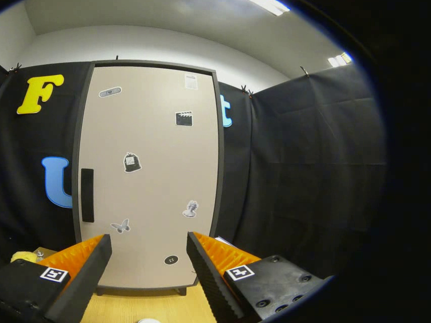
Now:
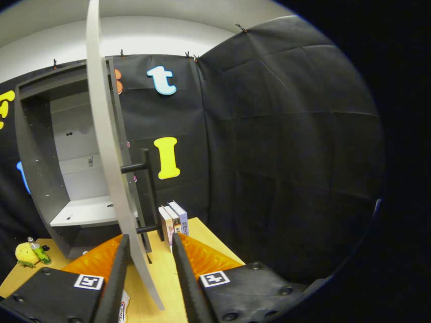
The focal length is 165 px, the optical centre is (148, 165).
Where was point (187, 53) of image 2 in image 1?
[243, 86]
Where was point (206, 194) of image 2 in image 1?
[233, 232]
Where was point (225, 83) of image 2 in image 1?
[278, 126]
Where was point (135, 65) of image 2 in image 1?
hidden
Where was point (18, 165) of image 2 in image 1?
[45, 160]
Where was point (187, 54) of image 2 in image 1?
[243, 88]
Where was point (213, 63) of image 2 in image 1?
[269, 102]
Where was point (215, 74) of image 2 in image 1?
[269, 115]
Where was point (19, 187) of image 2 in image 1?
[35, 186]
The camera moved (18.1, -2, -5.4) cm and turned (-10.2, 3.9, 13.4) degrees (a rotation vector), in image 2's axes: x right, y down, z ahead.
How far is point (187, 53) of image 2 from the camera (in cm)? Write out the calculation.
Match in image 1: (243, 86)
Lens distortion: too large to triangulate
Depth ≈ 86.2 cm
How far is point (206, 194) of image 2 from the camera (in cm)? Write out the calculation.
Match in image 1: (233, 232)
Lens distortion: too large to triangulate
Depth ≈ 102.4 cm
